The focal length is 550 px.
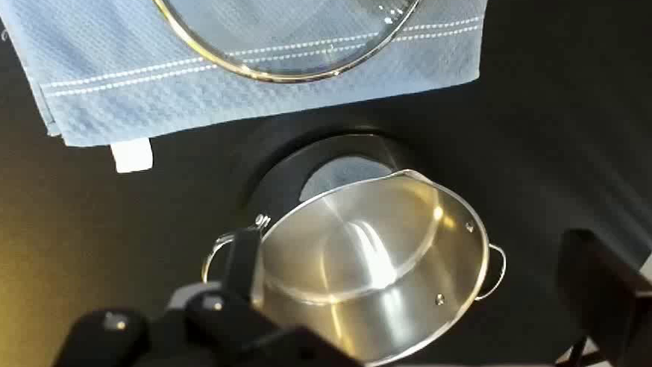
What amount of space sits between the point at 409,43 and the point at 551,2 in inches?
5.64

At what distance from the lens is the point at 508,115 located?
0.595 metres

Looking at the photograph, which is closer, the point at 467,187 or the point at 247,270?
the point at 247,270

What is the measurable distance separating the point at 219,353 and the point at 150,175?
1.548 ft

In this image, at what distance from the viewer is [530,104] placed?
59.4 centimetres

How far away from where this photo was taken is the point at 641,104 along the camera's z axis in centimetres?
62.5

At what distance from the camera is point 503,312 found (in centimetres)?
78.3

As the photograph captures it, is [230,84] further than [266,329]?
Yes

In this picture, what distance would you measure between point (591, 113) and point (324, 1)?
334mm

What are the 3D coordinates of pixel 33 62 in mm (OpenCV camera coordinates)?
(-248, -103, 460)

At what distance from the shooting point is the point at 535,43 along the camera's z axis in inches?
21.92

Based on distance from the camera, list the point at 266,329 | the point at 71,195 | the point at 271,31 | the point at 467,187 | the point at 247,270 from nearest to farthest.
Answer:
the point at 266,329
the point at 247,270
the point at 271,31
the point at 71,195
the point at 467,187

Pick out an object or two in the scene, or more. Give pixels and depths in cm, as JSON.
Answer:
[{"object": "silver pot", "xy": [408, 318], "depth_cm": 64.7}]

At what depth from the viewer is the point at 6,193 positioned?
1.718 feet

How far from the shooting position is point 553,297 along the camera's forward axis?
2.585 feet

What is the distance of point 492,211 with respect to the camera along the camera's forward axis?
0.670 m

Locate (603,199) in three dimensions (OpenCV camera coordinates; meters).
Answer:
(0.348, 0.021, 0.699)

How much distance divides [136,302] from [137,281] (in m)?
0.033
